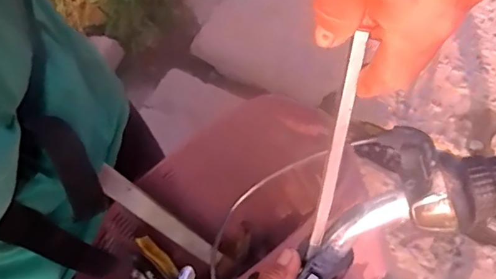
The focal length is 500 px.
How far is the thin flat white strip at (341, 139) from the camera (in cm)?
30.8
